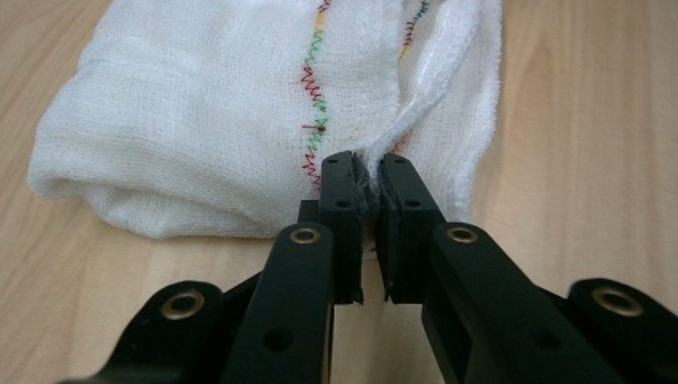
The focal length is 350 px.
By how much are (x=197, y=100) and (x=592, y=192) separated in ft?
0.432

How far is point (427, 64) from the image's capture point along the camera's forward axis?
0.364ft

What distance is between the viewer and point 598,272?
0.103 meters

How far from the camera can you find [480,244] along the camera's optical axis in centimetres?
7.0

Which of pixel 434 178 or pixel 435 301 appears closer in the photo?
pixel 435 301

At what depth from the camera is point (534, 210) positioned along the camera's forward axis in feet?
0.369

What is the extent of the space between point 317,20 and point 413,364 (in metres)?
0.117

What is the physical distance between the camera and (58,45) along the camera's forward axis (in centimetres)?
16.0

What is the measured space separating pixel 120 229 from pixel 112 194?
14 millimetres

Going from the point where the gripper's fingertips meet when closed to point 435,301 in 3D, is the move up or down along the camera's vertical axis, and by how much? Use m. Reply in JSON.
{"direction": "down", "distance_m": 0.018}

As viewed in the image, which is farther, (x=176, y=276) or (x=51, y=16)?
(x=51, y=16)

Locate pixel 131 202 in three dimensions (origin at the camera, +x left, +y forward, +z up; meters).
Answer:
(0.064, 0.108, -0.003)

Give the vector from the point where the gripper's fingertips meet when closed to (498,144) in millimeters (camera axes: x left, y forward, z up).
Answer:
(-46, 10, 23)

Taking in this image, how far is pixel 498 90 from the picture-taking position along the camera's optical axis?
12.3cm

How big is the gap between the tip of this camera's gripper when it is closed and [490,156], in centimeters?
4.6

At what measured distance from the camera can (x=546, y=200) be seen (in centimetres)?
11.4

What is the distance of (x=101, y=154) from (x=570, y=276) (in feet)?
0.472

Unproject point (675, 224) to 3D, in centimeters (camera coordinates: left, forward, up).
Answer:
(-10.6, 10.8, -1.0)

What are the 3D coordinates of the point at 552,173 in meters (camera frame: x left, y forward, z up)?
(-0.073, 0.117, 0.006)

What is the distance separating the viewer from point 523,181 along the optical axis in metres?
0.117

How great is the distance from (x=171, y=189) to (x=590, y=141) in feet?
0.462

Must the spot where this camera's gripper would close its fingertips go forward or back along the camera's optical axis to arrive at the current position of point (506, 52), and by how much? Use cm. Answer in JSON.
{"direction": "forward", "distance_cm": 2.6}

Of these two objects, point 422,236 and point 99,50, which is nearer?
point 422,236

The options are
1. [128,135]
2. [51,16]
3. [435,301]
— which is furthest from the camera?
[51,16]

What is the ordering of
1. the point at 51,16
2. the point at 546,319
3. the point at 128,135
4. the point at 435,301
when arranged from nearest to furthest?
the point at 546,319 → the point at 435,301 → the point at 128,135 → the point at 51,16

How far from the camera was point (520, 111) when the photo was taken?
0.128 m
